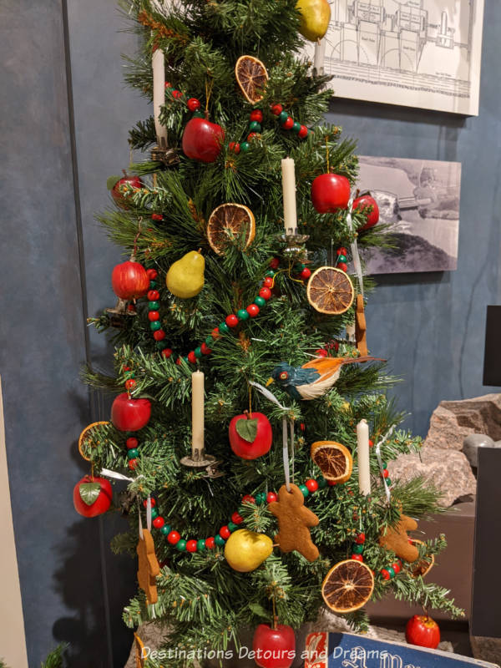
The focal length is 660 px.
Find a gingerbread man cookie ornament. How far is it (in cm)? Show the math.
Location: (294, 523)
Endpoints: (283, 485), (308, 560)
Size in pixels = √((308 − 283)² + (560 − 485)²) = 79 px
Physical size ≈ 9.1 cm
Depth = focal length × physical size / size in pixels = 660 × 9.1 / 79 = 76.0 cm
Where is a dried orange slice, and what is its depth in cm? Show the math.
Location: (347, 586)
Endpoints: (329, 607), (366, 564)
Size in pixels = √((366 − 329)² + (607 − 564)²) = 57 px
Physical size ≈ 6.7 cm
Depth = focal length × physical size / size in pixels = 660 × 6.7 / 57 = 77.6 cm
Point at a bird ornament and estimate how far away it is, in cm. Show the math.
Location: (312, 376)
Endpoints: (266, 386), (385, 360)
Size in pixels = √((385 − 266)² + (386 − 360)²) = 122 px
Physical size ≈ 13.8 cm
Depth = focal length × physical size / size in pixels = 660 × 13.8 / 122 = 74.7 cm
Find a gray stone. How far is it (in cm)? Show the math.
Location: (437, 472)
Endpoints: (389, 462), (476, 483)
Size in pixels = √((476 − 389)² + (483 − 462)²) = 89 px
Physical size ≈ 15.9 cm
Depth = focal length × physical size / size in pixels = 660 × 15.9 / 89 = 117.9 cm
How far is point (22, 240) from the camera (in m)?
1.018
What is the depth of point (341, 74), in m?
1.324
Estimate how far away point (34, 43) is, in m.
0.988
